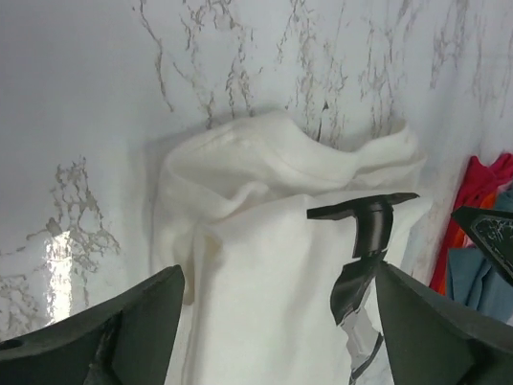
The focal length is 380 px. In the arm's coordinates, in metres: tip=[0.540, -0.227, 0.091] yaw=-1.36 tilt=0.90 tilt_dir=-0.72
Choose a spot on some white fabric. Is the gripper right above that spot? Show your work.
White fabric: at (267, 364)
Spot straight below the gripper: (211, 240)
Offset right in the picture ≈ 0.035 m
Offset up in the picture ≈ -0.099 m
Picture right, in the arm's axes = (cos(yaw), sin(yaw)) = (cos(-1.36), sin(-1.36)) = (0.209, -0.978)
Picture up, in the arm's axes = (-sin(yaw), cos(yaw)) = (0.978, 0.209)
Move = offset right × picture right + offset up × picture up = 0.035 × (0.209, -0.978) + (-0.099) × (0.978, 0.209) = (-0.090, -0.055) m
Goal = tip + move = (0.540, -0.227) + (-0.090, -0.055) = (0.450, -0.282) m
Length of the move = √((-0.090)² + (-0.055)²) = 0.105 m
Lined up (within 0.02 m)? 0.105 ≥ 0.02, so no
